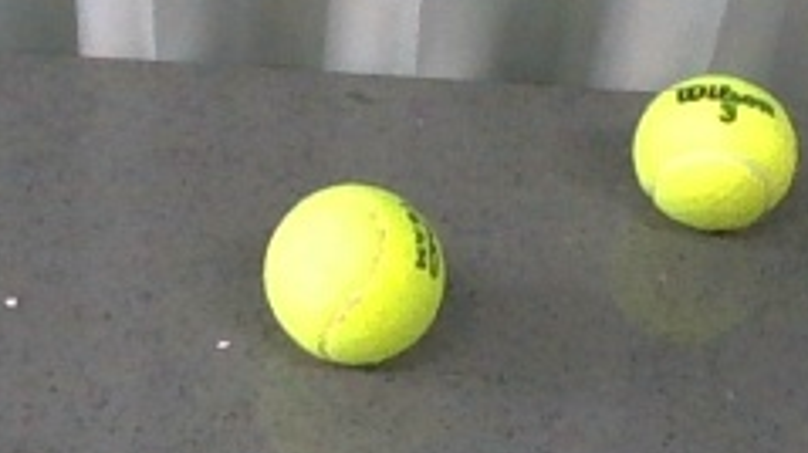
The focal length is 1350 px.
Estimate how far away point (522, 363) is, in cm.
52.2
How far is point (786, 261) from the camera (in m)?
0.595
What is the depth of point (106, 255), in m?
0.563
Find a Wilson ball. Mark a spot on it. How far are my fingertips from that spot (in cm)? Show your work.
Where the fingertips would meet: pixel (377, 422), depth ≈ 10.2 cm
Wilson ball: pixel (353, 272), depth ≈ 48.0 cm
Ahead = object depth - fingertip depth = 48.0 - 10.2 = 37.8 cm
Right of the fingertips ≈ 2.5 cm
Down from the fingertips ≈ 2.6 cm
Straight-line distance = √(ahead² + right² + down²) = √(37.8² + 2.5² + 2.6²) = 38.0 cm
